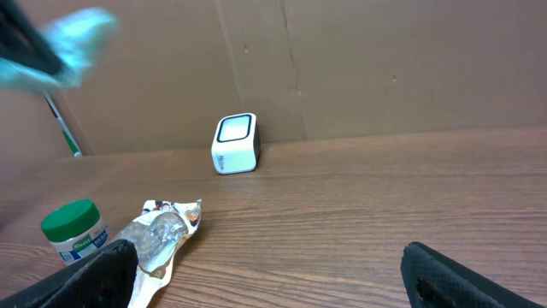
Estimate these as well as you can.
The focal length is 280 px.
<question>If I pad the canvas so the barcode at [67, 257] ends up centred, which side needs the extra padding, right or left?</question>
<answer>left</answer>
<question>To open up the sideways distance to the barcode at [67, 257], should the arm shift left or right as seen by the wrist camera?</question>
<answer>right</answer>
